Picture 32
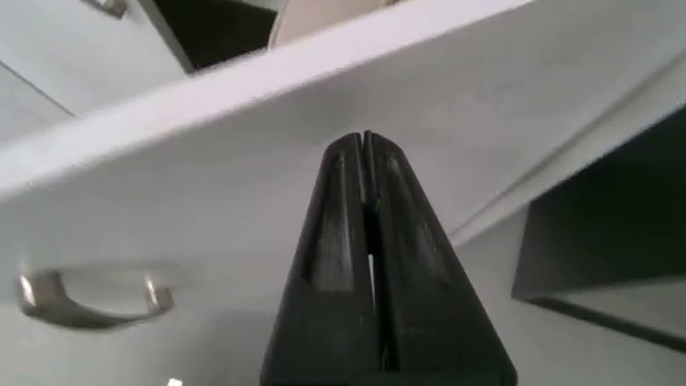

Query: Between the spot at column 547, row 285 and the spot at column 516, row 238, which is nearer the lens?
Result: Of the spot at column 516, row 238 and the spot at column 547, row 285, the one in front from the camera's view is the spot at column 547, row 285.
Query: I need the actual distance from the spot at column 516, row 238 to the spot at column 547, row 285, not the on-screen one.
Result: In the real scene, the spot at column 516, row 238 and the spot at column 547, row 285 are separated by 22.7 centimeters, point to point.
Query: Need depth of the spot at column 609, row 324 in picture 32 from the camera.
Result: The spot at column 609, row 324 in picture 32 is at a depth of 89.5 centimeters.
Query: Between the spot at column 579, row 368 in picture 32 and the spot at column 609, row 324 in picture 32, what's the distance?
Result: The Euclidean distance from the spot at column 579, row 368 in picture 32 to the spot at column 609, row 324 in picture 32 measures 10.6 centimeters.
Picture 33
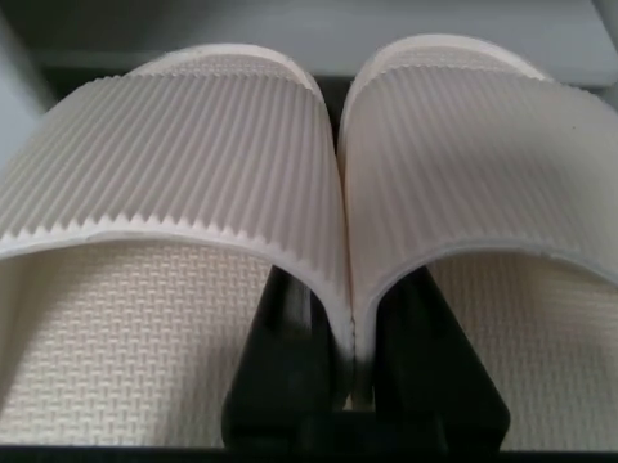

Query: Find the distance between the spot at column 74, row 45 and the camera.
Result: The range from the camera to the spot at column 74, row 45 is 22.7 centimeters.
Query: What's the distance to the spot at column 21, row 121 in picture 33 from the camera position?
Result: The spot at column 21, row 121 in picture 33 appears at a camera distance of 17.5 centimeters.
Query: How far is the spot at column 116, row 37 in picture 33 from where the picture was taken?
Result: Along the camera's viewing axis, the spot at column 116, row 37 in picture 33 is 22.5 centimeters out.
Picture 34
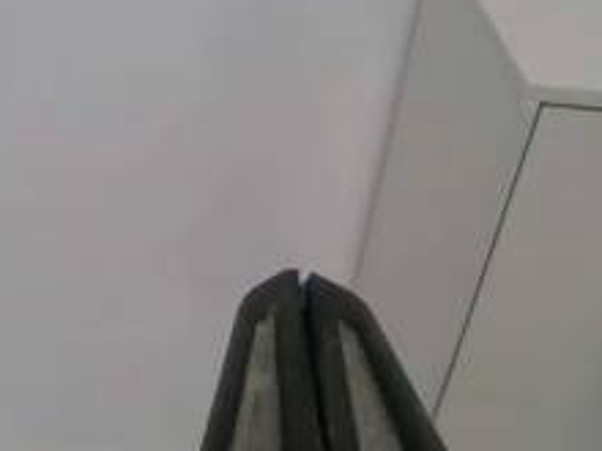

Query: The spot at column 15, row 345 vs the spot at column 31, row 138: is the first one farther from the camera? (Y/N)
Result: Y
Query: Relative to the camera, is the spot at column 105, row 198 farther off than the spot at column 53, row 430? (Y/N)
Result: N
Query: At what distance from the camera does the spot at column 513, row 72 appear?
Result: Along the camera's viewing axis, the spot at column 513, row 72 is 59.3 centimeters out.
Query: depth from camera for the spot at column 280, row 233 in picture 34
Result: The distance between the lens and the spot at column 280, row 233 in picture 34 is 99.9 centimeters.
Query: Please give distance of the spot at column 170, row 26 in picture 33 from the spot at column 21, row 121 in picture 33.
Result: The actual distance between the spot at column 170, row 26 in picture 33 and the spot at column 21, row 121 in picture 33 is close to 9.6 centimeters.
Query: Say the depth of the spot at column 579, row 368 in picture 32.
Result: The photo places the spot at column 579, row 368 in picture 32 at a depth of 92.3 centimeters.
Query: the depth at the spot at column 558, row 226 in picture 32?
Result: The estimated depth of the spot at column 558, row 226 in picture 32 from the camera is 76.0 centimeters.
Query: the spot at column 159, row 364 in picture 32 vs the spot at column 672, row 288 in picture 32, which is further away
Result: From the camera's viewpoint, the farther of the spot at column 159, row 364 in picture 32 and the spot at column 672, row 288 in picture 32 is the spot at column 159, row 364 in picture 32.
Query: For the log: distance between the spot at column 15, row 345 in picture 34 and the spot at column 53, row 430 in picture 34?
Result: Taking depth into account, the spot at column 15, row 345 in picture 34 and the spot at column 53, row 430 in picture 34 are 15.5 centimeters apart.
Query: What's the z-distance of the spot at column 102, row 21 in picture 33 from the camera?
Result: The scene depth at the spot at column 102, row 21 in picture 33 is 22.9 centimeters.
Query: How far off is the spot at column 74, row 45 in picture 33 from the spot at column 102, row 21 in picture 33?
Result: The real-world distance between the spot at column 102, row 21 in picture 33 and the spot at column 74, row 45 in picture 33 is approximately 2.0 centimeters.
